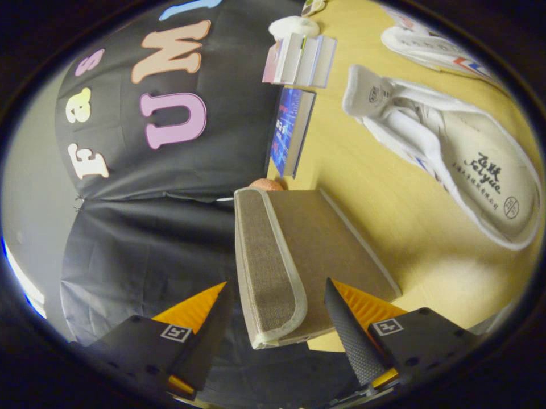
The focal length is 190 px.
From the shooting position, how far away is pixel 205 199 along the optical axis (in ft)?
3.226

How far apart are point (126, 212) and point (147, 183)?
24.2 centimetres

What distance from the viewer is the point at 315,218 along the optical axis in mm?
277

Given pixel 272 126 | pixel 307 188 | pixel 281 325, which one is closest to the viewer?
pixel 281 325

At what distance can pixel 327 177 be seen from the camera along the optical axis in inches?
13.61

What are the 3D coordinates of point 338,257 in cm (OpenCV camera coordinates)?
(8.1, 7.4, 21.1)

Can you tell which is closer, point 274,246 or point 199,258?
point 274,246

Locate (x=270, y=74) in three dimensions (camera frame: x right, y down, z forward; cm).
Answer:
(-1.1, -38.7, 37.1)

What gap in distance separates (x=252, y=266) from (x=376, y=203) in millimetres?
182

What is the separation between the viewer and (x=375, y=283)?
17.5cm

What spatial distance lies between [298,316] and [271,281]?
0.154ft

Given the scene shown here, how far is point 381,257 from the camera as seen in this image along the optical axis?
210 millimetres

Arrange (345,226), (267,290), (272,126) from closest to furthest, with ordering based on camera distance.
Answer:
(267,290) → (345,226) → (272,126)

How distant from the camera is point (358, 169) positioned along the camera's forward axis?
0.257 meters

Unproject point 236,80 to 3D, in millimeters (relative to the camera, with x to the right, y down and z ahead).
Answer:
(-157, -602, 613)

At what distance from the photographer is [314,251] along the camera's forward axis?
216 millimetres

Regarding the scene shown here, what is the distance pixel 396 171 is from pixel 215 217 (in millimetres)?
871

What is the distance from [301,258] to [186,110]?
0.841 metres

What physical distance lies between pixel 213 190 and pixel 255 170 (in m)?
0.266

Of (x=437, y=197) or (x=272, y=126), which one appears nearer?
(x=437, y=197)

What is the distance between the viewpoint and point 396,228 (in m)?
0.189

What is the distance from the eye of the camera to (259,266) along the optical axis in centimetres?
17.8
